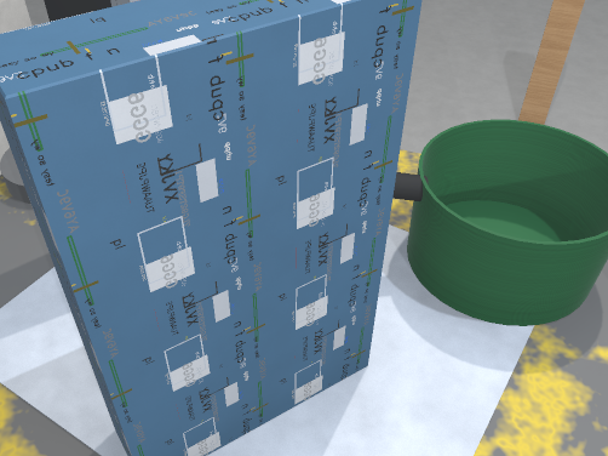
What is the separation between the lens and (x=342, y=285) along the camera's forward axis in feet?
1.30

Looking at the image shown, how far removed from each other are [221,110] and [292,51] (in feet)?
0.13

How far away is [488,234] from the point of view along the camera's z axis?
0.46 metres

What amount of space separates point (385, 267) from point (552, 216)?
0.586 feet

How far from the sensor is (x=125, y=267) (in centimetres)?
28.1

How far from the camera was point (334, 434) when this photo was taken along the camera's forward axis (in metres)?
0.44

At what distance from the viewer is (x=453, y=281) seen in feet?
1.69

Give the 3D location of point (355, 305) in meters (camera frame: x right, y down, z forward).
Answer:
(0.035, 0.053, 0.419)

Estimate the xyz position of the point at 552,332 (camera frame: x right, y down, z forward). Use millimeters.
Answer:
(205, 87, 516)

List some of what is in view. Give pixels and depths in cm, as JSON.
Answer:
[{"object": "box", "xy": [216, 188], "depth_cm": 28.6}, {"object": "pot", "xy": [516, 201], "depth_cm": 62.9}]

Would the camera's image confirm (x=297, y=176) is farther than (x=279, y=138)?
Yes

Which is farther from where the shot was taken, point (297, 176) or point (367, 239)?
point (367, 239)

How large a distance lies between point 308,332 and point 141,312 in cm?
13.5

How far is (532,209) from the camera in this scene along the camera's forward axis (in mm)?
624

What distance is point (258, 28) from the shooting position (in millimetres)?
251

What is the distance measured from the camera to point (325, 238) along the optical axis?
1.169ft

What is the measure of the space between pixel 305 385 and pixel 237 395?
0.06 meters
